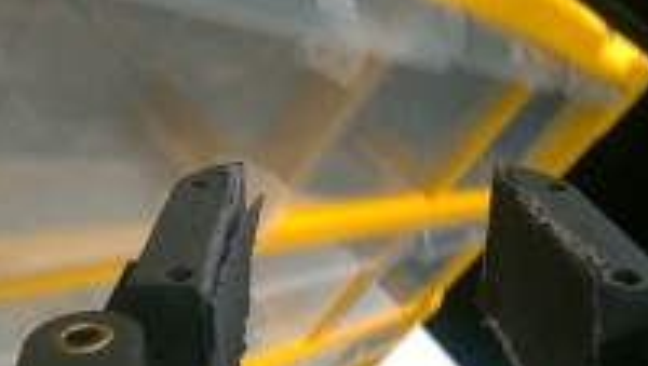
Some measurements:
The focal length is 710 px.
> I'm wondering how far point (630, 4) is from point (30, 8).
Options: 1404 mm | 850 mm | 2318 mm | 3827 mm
1404 mm
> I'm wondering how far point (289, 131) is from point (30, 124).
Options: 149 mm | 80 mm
80 mm
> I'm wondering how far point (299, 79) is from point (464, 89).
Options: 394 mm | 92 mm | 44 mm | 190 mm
92 mm
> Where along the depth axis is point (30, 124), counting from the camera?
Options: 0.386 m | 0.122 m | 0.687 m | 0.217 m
0.122 m
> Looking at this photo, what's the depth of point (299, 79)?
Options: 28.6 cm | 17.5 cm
17.5 cm
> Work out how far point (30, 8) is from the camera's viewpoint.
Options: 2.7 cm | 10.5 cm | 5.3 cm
10.5 cm
